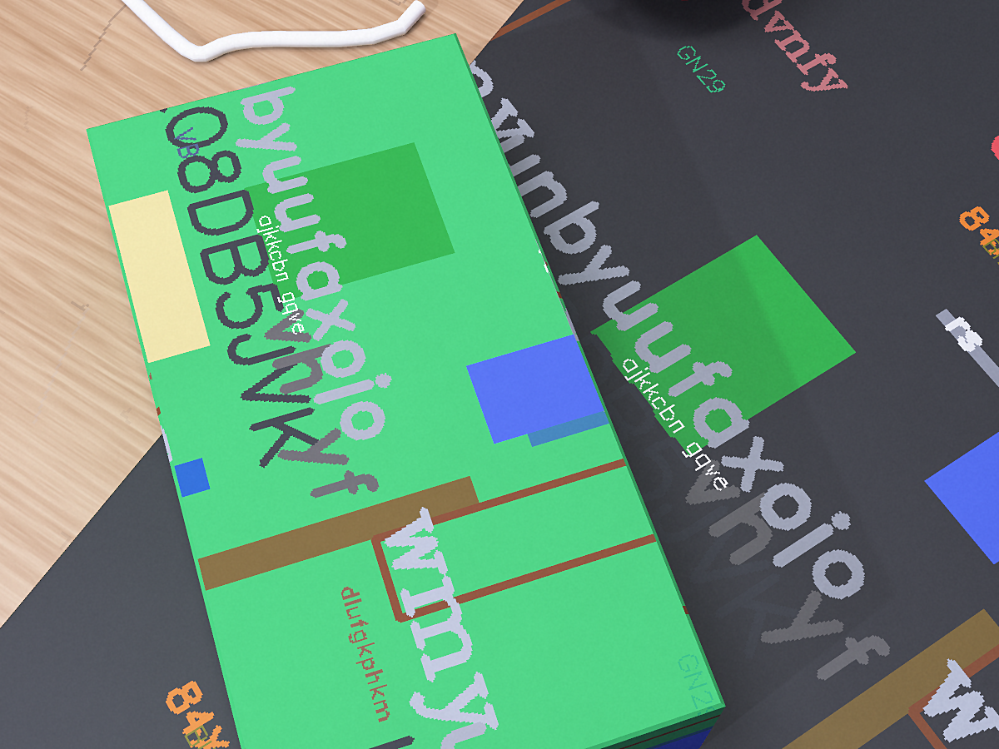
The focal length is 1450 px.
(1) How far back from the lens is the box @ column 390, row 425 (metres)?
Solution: about 0.301 m
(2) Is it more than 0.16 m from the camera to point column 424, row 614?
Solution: yes
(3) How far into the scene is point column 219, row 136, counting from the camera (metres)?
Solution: about 0.332 m
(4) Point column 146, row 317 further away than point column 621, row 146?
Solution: no
